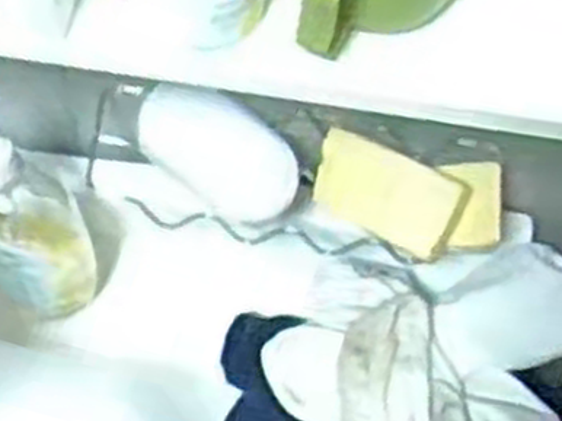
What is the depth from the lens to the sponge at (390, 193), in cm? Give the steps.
Edges: (321, 152), (457, 216)
Physical size parallel to the image plane ≈ 8.9 cm
Apparent size = √((457 − 321)² + (216 − 152)²) = 150 px
Focal length ≈ 1120 px
Depth = focal length × physical size ÷ apparent size = 1120 × 8.9 ÷ 150 = 66.5 cm
